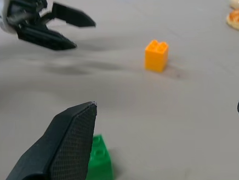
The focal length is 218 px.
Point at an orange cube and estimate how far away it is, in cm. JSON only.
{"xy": [157, 55], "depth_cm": 33.3}
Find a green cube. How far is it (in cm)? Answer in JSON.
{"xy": [97, 155], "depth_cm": 17.9}
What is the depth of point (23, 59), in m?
0.360
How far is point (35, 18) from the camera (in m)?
0.307
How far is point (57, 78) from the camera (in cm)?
32.4
